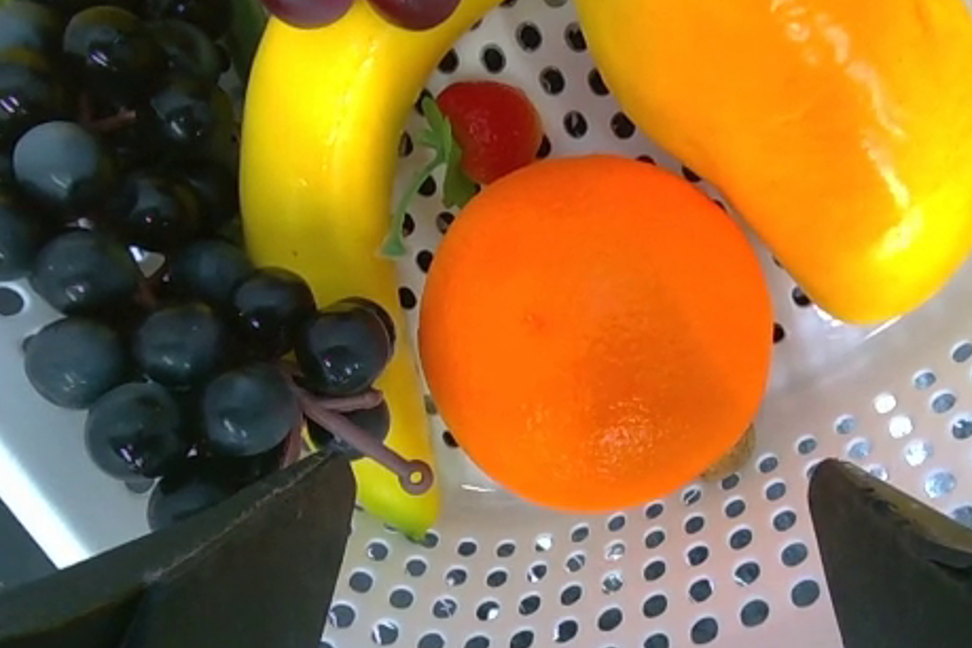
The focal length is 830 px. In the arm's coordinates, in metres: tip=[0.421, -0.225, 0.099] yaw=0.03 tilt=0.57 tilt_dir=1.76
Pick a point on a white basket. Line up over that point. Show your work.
White basket: pixel (661, 632)
Spot straight below the gripper: (591, 441)
Error right in the picture ≈ 0.016 m
Error up in the picture ≈ -0.047 m
Picture right, in the arm's axes = (cos(yaw), sin(yaw)) = (cos(0.03), sin(0.03)) = (1.000, 0.030)
Picture up, in the arm's axes = (-sin(yaw), cos(yaw)) = (-0.030, 1.000)
Move = error right × picture right + error up × picture up = 0.016 × (1.000, 0.030) + (-0.047) × (-0.030, 1.000) = (0.017, -0.047) m
Target = tip + move = (0.421, -0.225) + (0.017, -0.047) = (0.438, -0.272) m
Distance to move = √(0.017² + (-0.047)²) = 0.050 m
Lined up to begin with (within 0.02 m)? 0.050 ≥ 0.02, so no
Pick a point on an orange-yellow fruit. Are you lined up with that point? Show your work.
Orange-yellow fruit: pixel (596, 314)
Spot straight below the gripper: (591, 441)
Error right in the picture ≈ 0.000 m
Error up in the picture ≈ 0.026 m
Picture right, in the arm's axes = (cos(yaw), sin(yaw)) = (cos(0.03), sin(0.03)) = (1.000, 0.030)
Picture up, in the arm's axes = (-sin(yaw), cos(yaw)) = (-0.030, 1.000)
Move = error right × picture right + error up × picture up = 0.000 × (1.000, 0.030) + 0.026 × (-0.030, 1.000) = (-0.001, 0.026) m
Target = tip + move = (0.421, -0.225) + (-0.001, 0.026) = (0.420, -0.199) m
Distance to move = √((-0.001)² + 0.026²) = 0.026 m
Lined up (within 0.02 m)? 0.026 ≥ 0.02, so no
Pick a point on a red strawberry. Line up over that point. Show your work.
Red strawberry: pixel (496, 128)
Spot straight below the gripper: (591, 441)
Error right in the picture ≈ -0.028 m
Error up in the picture ≈ 0.060 m
Picture right, in the arm's axes = (cos(yaw), sin(yaw)) = (cos(0.03), sin(0.03)) = (1.000, 0.030)
Picture up, in the arm's axes = (-sin(yaw), cos(yaw)) = (-0.030, 1.000)
Move = error right × picture right + error up × picture up = -0.028 × (1.000, 0.030) + 0.060 × (-0.030, 1.000) = (-0.030, 0.059) m
Target = tip + move = (0.421, -0.225) + (-0.030, 0.059) = (0.391, -0.166) m
Distance to move = √((-0.030)² + 0.059²) = 0.066 m
Lined up to begin with (within 0.02 m)? 0.066 ≥ 0.02, so no
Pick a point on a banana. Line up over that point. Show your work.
Banana: pixel (331, 92)
Spot straight below the gripper: (591, 441)
Error right in the picture ≈ -0.059 m
Error up in the picture ≈ 0.067 m
Picture right, in the arm's axes = (cos(yaw), sin(yaw)) = (cos(0.03), sin(0.03)) = (1.000, 0.030)
Picture up, in the arm's axes = (-sin(yaw), cos(yaw)) = (-0.030, 1.000)
Move = error right × picture right + error up × picture up = -0.059 × (1.000, 0.030) + 0.067 × (-0.030, 1.000) = (-0.061, 0.065) m
Target = tip + move = (0.421, -0.225) + (-0.061, 0.065) = (0.360, -0.160) m
Distance to move = √((-0.061)² + 0.065²) = 0.089 m
Lined up to begin with (within 0.02 m)? 0.089 ≥ 0.02, so no
